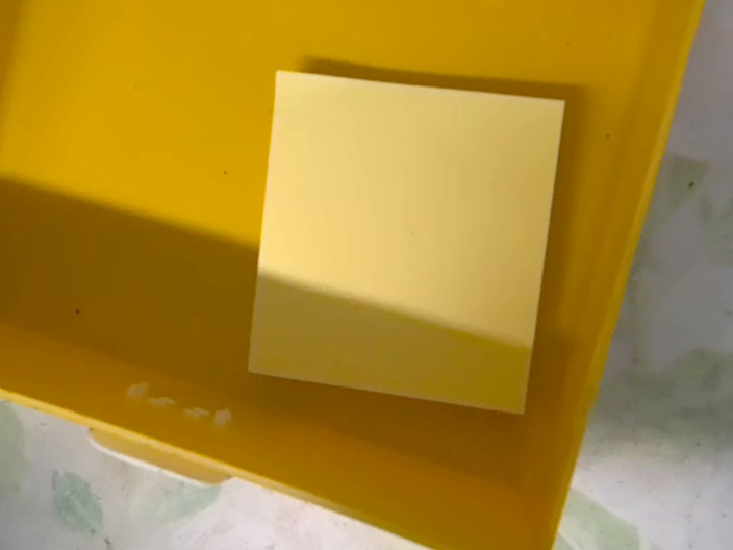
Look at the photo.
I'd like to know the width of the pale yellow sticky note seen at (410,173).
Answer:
77 mm
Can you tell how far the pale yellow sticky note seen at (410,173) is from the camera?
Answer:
188 mm
